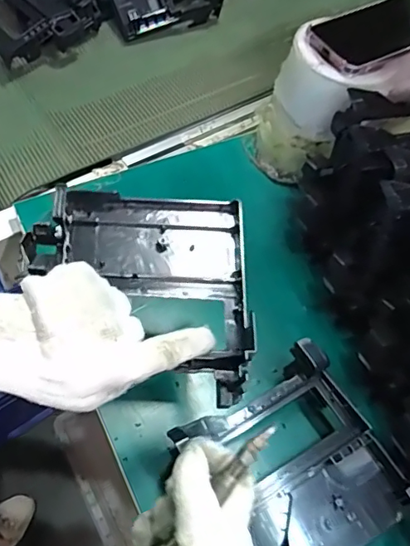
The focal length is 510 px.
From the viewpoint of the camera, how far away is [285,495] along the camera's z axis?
459 mm

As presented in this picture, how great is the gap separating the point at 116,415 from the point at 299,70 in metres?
0.42

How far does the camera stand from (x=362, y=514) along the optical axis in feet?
1.52

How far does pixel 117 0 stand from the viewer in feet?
2.60

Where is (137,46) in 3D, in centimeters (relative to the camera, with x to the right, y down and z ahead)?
(-11.2, -35.5, 80.4)

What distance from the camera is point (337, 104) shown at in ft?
1.93

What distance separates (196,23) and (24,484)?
1.06 meters

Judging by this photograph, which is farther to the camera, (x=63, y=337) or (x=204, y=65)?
(x=204, y=65)

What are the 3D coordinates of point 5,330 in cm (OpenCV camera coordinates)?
(-13.2, 3.8, 32.0)

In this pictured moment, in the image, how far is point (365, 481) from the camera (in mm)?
475

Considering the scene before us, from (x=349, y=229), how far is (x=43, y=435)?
973mm

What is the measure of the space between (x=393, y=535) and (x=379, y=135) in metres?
0.38

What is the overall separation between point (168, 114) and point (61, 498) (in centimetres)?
92.1

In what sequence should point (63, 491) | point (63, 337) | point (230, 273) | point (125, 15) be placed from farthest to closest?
point (63, 491)
point (125, 15)
point (230, 273)
point (63, 337)

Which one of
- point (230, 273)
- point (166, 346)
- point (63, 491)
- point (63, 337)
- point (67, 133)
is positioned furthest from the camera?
point (63, 491)

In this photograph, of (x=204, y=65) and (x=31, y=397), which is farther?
(x=204, y=65)

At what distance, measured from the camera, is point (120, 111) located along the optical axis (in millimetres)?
729

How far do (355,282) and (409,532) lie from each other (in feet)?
0.77

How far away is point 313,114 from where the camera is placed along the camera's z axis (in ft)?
1.98

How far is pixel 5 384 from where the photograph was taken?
0.33 metres

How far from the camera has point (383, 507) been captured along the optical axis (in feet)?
1.54

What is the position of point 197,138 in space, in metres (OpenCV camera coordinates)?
(-0.016, -0.190, 0.738)

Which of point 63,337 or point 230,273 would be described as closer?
point 63,337
